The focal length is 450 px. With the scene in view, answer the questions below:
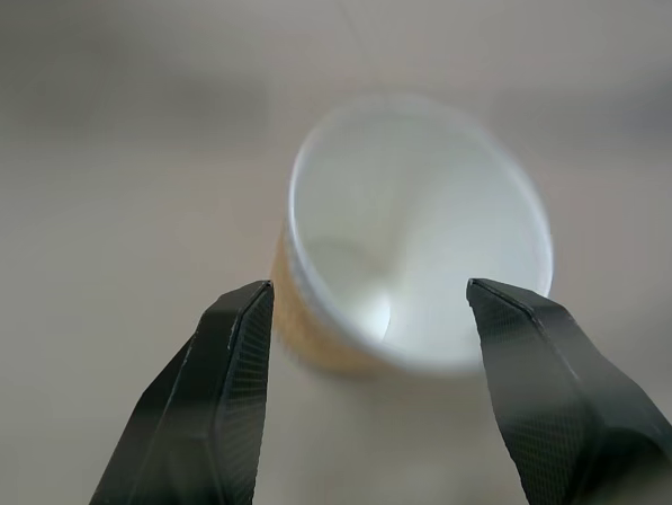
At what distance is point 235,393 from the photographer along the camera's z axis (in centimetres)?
6.8

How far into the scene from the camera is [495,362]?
0.283ft

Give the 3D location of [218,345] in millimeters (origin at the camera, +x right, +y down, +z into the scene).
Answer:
(-18, 15, 70)

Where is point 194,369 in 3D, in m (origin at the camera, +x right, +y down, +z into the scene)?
(-0.021, 0.017, 0.066)

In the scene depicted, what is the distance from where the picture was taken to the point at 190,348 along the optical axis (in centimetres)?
6.9

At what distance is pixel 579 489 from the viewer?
0.207 ft

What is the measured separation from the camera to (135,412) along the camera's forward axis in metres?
0.062

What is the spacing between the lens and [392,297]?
7.14 inches

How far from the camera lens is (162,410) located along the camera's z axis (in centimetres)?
6.1

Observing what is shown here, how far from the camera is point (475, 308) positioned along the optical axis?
98 millimetres

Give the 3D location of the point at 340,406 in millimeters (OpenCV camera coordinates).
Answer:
(2, 55, 159)

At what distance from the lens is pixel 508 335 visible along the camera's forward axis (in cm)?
8.2

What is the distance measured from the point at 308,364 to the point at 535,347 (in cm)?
10.2

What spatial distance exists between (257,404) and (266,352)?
0.012 meters
